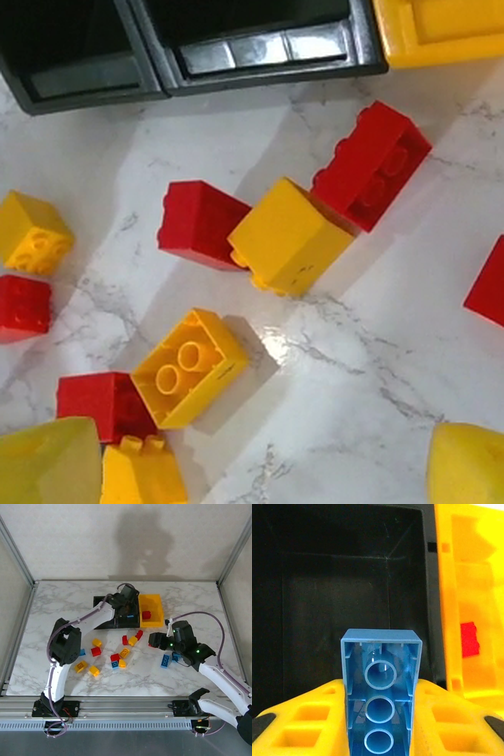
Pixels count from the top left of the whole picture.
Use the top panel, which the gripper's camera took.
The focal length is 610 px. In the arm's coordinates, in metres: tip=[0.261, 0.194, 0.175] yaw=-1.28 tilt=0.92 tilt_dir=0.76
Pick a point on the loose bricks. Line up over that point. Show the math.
Loose bricks: at (290, 237)
Going straight down, the gripper lands at: (491, 448)
Offset right in the picture ≈ -0.064 m
Offset up in the picture ≈ 0.083 m
Picture right, in the arm's axes = (cos(yaw), sin(yaw)) = (cos(-1.28), sin(-1.28)) = (0.287, -0.958)
Picture up, in the arm's axes = (-sin(yaw), cos(yaw)) = (0.958, 0.287)
Move = offset right * picture right + offset up * picture up = -0.064 * (0.287, -0.958) + 0.083 * (0.958, 0.287) = (0.061, 0.085) m
Goal = tip + move = (0.261, 0.194) + (0.061, 0.085) = (0.322, 0.279) m
Length of the move = sqrt(0.061^2 + 0.085^2) = 0.105 m
Lined up already (within 0.02 m)? 0.105 >= 0.02, so no
